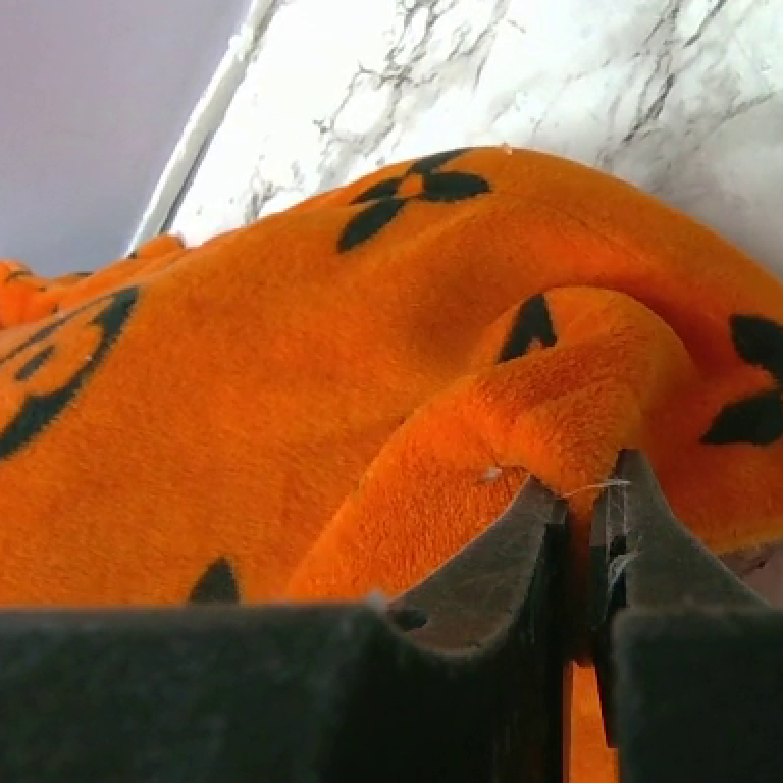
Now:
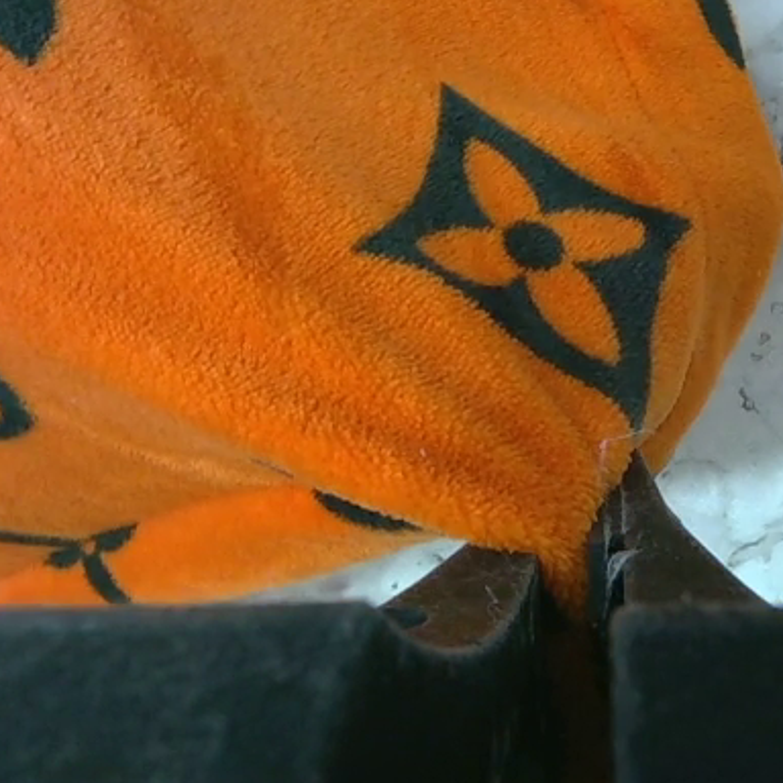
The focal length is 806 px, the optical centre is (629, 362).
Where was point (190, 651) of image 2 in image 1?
on the gripper
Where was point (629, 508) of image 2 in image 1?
on the gripper
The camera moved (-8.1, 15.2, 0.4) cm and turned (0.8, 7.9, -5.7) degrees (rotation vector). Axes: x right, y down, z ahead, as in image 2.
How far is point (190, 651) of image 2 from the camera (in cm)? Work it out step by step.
In image 1: it moves with the camera, so can't triangulate
Depth ≈ 3.3 cm
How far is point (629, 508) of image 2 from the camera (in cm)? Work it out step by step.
In image 1: it moves with the camera, so can't triangulate
Depth ≈ 10.9 cm
